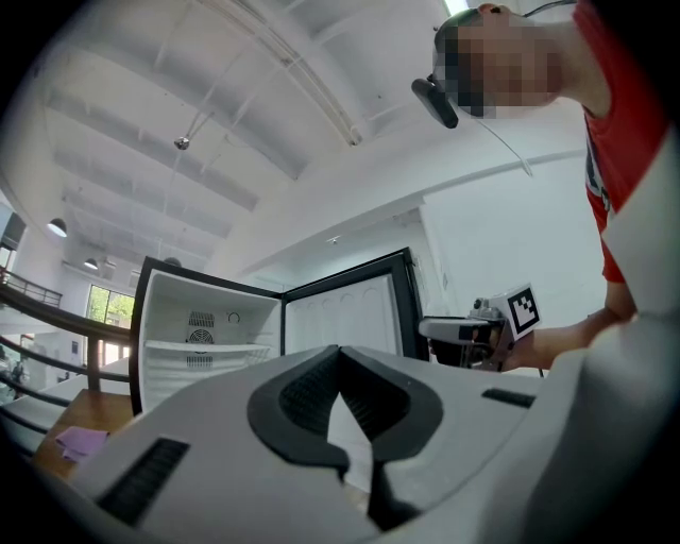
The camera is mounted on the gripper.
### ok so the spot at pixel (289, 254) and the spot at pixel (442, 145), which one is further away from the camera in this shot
the spot at pixel (289, 254)

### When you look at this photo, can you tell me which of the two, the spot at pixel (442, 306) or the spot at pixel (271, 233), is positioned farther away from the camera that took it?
the spot at pixel (271, 233)

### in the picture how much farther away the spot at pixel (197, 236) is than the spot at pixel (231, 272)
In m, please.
0.65 metres

